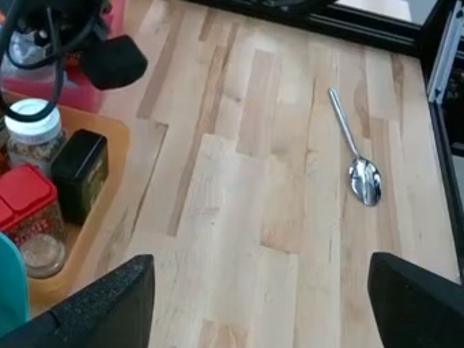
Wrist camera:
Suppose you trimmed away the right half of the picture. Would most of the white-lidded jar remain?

yes

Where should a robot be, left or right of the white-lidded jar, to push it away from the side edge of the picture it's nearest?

left

